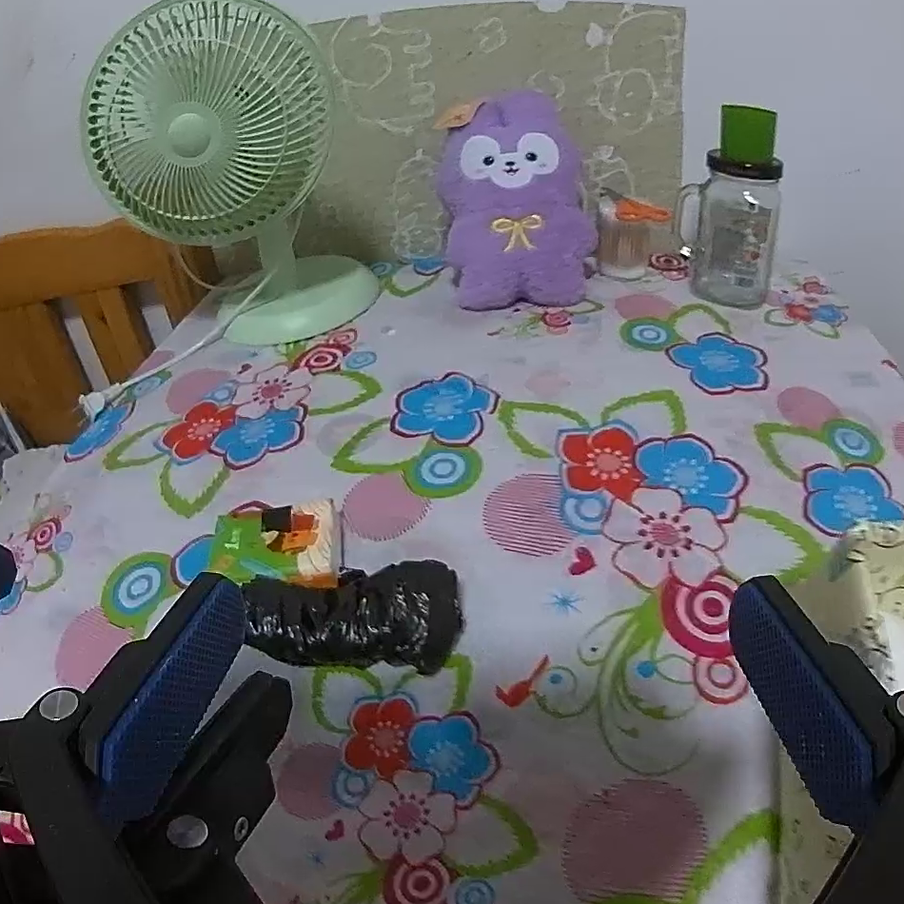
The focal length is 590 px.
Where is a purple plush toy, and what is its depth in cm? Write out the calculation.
Position in the image: (508, 175)
Endpoints: (448, 209), (578, 193)
Span in pixels = sqrt((578 - 448)^2 + (209 - 193)^2) = 131 px
True span ≈ 12.2 cm
Depth = focal length * true span / span in pixels = 590 * 12.2 / 131 = 54.9 cm
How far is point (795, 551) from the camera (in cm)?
28.7
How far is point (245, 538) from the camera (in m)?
0.293
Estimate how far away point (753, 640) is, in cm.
9.7
